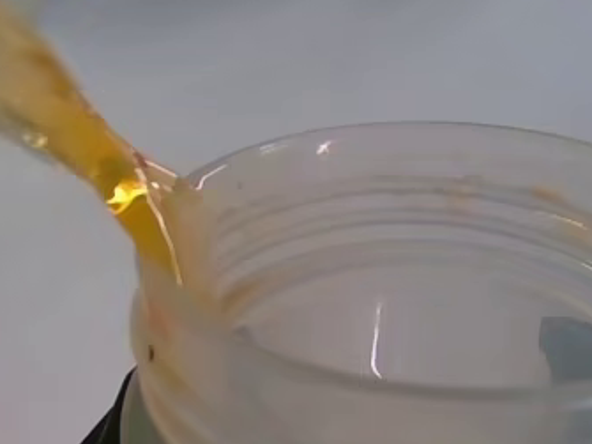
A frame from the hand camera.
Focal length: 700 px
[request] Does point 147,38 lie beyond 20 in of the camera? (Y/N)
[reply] Y.
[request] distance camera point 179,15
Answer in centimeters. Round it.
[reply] Its depth is about 89 cm.
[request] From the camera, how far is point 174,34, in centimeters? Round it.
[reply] I'd say 87 cm.
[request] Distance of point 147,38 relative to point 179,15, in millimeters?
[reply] About 53 mm, straight-line.
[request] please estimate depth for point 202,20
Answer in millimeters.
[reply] Depth: 883 mm.
